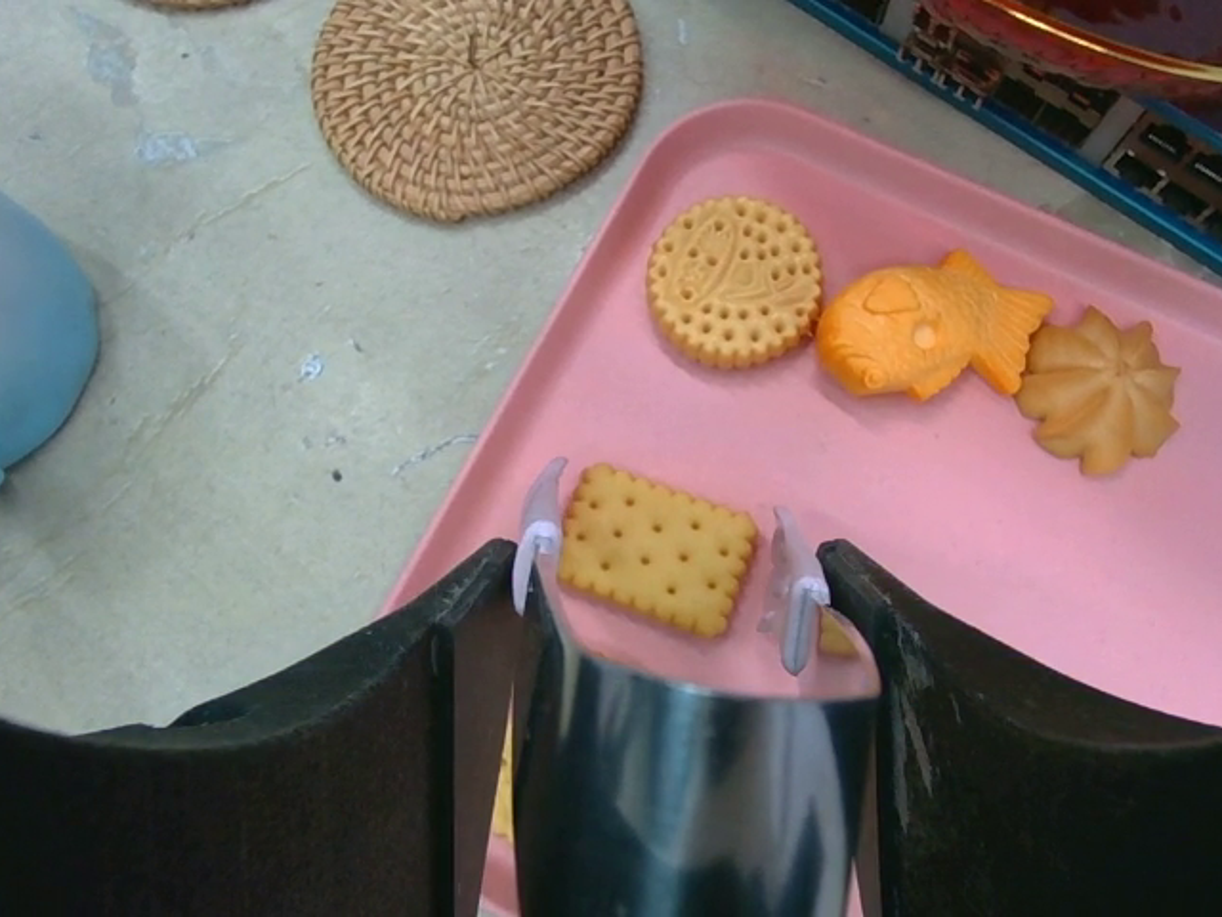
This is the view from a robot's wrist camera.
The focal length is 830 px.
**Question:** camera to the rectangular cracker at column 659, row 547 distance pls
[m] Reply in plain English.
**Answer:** The rectangular cracker at column 659, row 547 appears at a camera distance of 0.208 m.

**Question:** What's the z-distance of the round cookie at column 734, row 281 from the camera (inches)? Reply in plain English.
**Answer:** The distance from the camera to the round cookie at column 734, row 281 is 8.7 in.

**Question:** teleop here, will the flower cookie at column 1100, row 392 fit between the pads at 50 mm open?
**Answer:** yes

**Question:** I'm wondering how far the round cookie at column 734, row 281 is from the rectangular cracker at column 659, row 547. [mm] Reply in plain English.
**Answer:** Measured in 3D, the distance from the rectangular cracker at column 659, row 547 to the round cookie at column 734, row 281 is 73 mm.

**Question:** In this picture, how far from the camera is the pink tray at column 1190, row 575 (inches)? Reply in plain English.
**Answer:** The pink tray at column 1190, row 575 sits 8.3 in from the camera.

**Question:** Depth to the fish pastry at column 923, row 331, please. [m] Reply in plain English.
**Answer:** Relative to the camera, the fish pastry at column 923, row 331 sits at a depth of 0.212 m.

